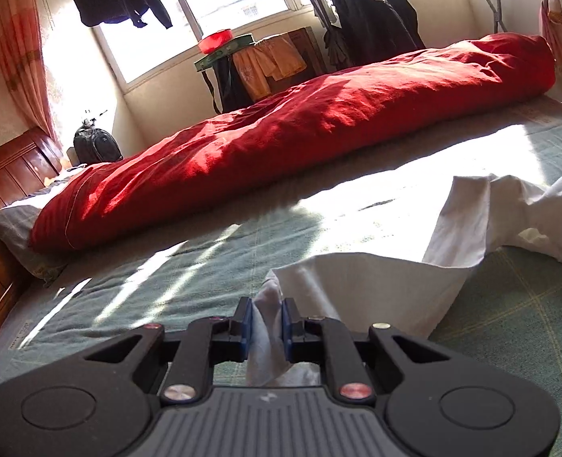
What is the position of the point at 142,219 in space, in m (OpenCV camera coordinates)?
(-0.352, -0.025, 0.707)

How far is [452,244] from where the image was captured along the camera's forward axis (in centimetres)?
24.7

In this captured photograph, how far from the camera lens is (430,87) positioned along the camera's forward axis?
22.32 inches

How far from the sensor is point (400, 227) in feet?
1.287

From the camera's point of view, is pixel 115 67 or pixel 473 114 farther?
pixel 115 67

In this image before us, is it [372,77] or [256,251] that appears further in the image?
[372,77]

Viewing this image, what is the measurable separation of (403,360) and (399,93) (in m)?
0.655

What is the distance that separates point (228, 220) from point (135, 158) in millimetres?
549

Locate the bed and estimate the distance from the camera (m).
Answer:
[199,268], 0.498 m

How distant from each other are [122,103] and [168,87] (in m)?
0.426

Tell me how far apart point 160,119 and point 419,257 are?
245.2cm

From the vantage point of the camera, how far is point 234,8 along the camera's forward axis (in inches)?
74.64

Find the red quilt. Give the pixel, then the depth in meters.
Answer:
(291, 131), 0.632 meters

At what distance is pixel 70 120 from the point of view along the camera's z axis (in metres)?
1.481

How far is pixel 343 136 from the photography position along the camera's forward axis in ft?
1.983

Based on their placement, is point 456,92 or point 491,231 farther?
point 456,92

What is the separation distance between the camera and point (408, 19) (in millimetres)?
1494

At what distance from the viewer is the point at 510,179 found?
0.249m

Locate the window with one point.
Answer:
[231,3]

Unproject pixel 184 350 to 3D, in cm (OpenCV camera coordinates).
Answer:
(-2.7, 3.4, 7.6)
